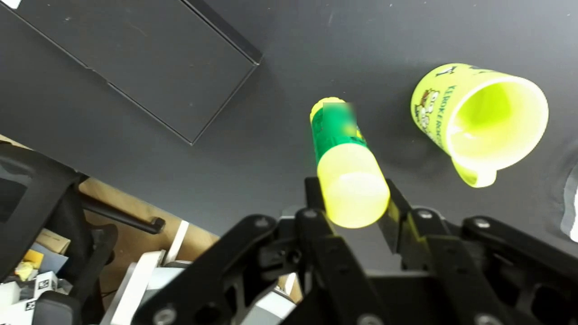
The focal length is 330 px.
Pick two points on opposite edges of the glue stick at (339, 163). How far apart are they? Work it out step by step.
Physical size ≈ 2.8 cm
Endpoints: (317, 169), (373, 155)
Apparent size = √((373 - 317)² + (169 - 155)²) = 58 px
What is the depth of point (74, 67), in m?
0.357
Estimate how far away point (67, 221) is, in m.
0.783
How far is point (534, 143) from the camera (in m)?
0.301
